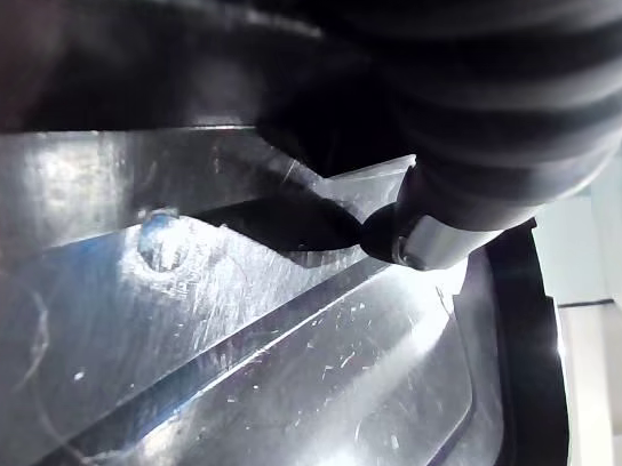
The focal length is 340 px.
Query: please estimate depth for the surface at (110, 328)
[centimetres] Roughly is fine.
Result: 7cm.
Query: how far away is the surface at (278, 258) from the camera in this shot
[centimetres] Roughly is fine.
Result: 10cm.
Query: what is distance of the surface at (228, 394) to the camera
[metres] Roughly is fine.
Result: 0.08m.
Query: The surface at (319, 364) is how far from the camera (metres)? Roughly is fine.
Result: 0.10m.
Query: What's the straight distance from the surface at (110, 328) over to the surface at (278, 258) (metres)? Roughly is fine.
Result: 0.04m.
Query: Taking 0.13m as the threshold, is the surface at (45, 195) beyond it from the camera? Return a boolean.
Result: False
